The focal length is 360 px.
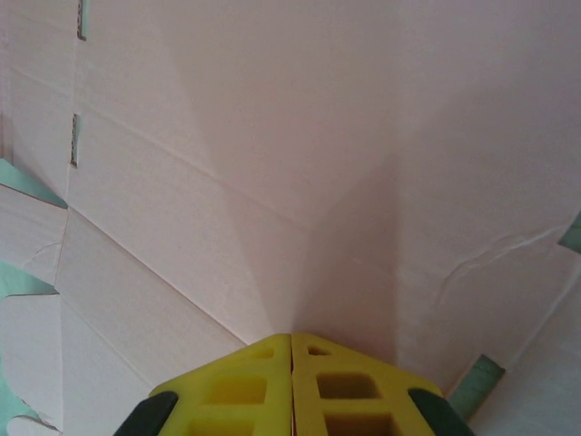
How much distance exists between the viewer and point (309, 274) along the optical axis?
0.087m

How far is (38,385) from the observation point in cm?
20.0

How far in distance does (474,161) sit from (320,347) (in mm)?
51

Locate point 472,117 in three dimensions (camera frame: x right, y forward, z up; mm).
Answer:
(33, 62, 18)

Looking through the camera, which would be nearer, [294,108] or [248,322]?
[294,108]

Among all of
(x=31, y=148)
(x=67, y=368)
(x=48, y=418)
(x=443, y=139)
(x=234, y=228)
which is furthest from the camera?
(x=48, y=418)

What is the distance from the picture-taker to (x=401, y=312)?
0.251 ft

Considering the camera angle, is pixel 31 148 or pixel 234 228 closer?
pixel 234 228

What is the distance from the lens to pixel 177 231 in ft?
0.362

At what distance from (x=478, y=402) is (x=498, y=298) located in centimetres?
2.3

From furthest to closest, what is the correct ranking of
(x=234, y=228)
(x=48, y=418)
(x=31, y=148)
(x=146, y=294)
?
1. (x=48, y=418)
2. (x=31, y=148)
3. (x=146, y=294)
4. (x=234, y=228)

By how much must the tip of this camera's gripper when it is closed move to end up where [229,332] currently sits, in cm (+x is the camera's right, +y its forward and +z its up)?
(-1.9, 1.4, 0.1)

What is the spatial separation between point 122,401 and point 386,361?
12.6 centimetres

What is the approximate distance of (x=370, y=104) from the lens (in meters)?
0.072

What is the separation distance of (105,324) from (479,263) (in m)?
0.141

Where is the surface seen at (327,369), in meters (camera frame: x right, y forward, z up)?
(0.008, 0.071, -0.030)

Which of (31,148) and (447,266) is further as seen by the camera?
(31,148)

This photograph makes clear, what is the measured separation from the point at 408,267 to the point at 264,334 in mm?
46

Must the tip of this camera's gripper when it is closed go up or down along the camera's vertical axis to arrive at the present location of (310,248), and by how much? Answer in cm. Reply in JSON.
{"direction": "up", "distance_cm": 2.8}

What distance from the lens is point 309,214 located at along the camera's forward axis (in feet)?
0.276

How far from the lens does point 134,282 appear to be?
0.421ft

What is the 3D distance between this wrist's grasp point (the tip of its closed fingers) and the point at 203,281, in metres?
0.035

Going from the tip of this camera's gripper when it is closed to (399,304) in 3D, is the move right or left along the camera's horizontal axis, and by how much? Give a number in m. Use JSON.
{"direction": "right", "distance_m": 0.023}

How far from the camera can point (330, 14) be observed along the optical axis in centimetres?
7.2

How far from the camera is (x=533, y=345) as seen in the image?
0.064m

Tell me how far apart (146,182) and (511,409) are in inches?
4.34

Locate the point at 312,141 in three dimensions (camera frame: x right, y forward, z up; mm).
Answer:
(6, 80, 17)
